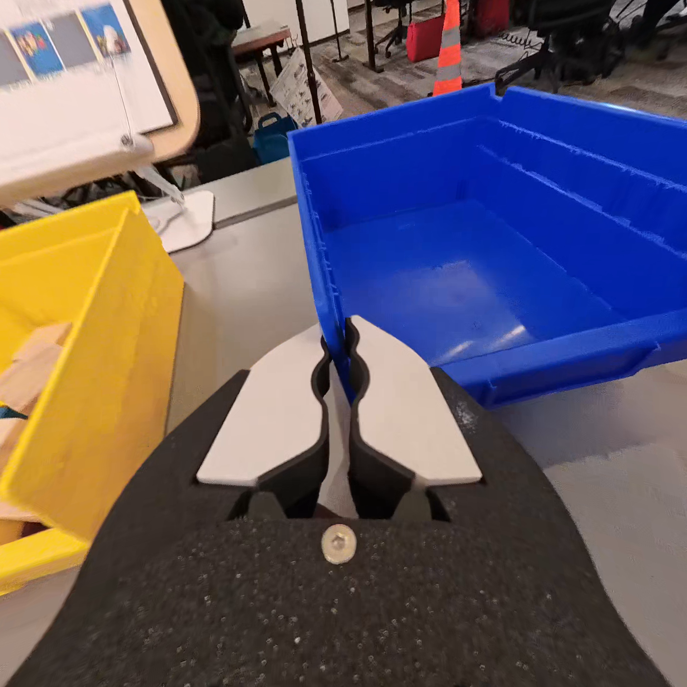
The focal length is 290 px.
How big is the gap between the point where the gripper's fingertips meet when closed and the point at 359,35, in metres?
6.649

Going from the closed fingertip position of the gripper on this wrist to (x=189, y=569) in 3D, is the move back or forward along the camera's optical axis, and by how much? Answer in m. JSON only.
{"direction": "back", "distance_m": 0.097}

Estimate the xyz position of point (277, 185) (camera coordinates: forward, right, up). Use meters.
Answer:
(0.468, -0.107, 0.256)

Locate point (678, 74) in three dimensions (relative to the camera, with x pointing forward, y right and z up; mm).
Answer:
(1916, 2228, 1787)

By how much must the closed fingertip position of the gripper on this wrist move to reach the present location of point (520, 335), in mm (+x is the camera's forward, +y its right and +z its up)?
(63, 128, -4)

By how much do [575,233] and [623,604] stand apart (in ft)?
0.754

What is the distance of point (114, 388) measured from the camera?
18.5cm

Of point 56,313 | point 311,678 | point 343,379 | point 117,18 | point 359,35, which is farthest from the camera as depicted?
point 359,35

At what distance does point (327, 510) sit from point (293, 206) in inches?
15.31

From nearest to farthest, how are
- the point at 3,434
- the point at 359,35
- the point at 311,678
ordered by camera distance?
the point at 311,678 → the point at 3,434 → the point at 359,35

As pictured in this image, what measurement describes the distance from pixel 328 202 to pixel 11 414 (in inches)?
13.95

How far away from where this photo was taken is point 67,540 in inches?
5.76

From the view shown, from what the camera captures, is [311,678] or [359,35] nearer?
[311,678]

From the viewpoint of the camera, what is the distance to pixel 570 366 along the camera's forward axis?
126 mm

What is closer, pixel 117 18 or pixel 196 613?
pixel 196 613

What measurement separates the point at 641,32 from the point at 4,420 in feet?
13.658

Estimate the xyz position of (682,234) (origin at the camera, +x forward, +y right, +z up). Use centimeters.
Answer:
(16.2, 19.0, 6.1)

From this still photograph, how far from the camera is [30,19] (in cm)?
25.8

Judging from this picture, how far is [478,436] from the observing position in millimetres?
72

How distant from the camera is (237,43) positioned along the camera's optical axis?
5.060ft

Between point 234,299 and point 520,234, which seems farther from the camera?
point 234,299

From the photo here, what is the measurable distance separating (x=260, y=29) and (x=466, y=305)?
246.9cm

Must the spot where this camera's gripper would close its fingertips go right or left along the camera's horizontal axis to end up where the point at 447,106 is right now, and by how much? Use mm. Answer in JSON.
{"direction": "right", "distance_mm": 102}

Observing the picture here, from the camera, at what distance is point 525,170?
0.257 m

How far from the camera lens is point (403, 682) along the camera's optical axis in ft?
0.119

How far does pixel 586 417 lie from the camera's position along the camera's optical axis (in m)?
0.184

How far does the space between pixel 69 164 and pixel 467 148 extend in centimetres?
40.1
